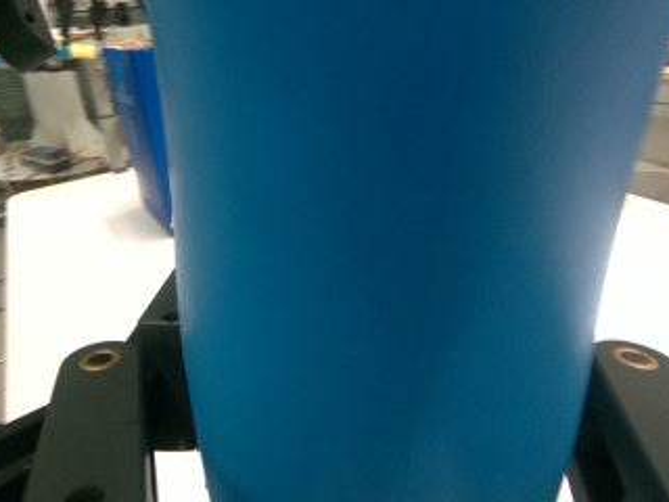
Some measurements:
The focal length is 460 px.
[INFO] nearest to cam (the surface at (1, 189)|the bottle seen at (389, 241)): the bottle seen at (389, 241)
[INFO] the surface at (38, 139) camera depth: 326.0 centimetres
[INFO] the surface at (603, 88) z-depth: 4.5 centimetres
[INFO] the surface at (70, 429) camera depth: 5.8 centimetres
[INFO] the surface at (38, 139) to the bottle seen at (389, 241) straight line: 401.1 centimetres
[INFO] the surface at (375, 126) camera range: 4.2 centimetres
